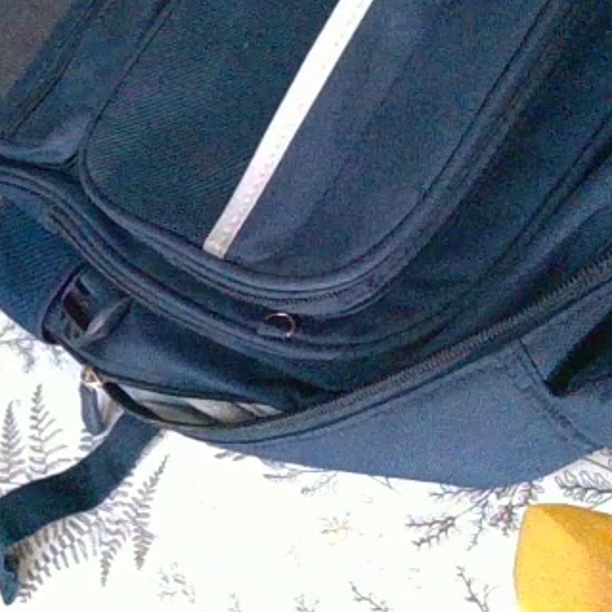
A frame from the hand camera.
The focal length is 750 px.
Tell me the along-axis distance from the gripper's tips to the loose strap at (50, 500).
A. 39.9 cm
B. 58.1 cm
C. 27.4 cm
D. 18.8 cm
D.
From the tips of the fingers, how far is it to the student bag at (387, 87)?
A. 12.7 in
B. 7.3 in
B.
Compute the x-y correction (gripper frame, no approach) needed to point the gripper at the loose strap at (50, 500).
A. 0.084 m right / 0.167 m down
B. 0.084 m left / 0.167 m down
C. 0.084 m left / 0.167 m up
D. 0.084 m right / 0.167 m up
B.
